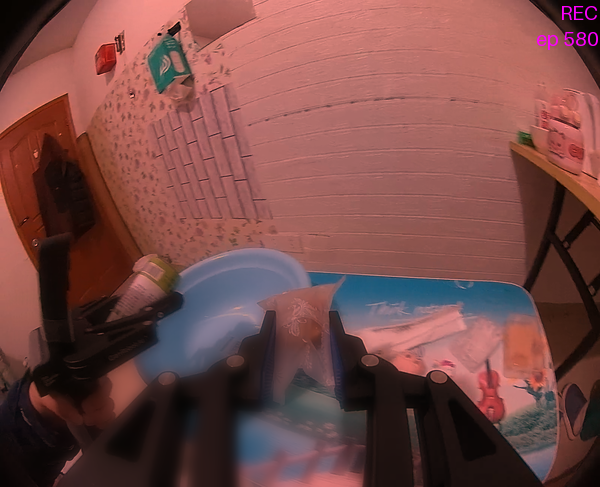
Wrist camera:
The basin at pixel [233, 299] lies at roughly 0.376 m from the camera.
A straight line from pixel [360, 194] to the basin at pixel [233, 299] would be 0.565 m long.
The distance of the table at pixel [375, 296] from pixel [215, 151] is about 0.854 m.
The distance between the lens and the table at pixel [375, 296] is 0.356 m.
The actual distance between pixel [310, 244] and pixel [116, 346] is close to 0.878 m.
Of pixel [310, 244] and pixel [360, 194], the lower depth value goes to pixel [360, 194].
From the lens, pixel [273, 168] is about 0.805 m away.
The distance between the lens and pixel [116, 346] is 0.113 m.
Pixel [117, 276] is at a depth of 1.723 m.
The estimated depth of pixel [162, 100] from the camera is 0.747 m.
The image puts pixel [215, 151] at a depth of 0.845 m.
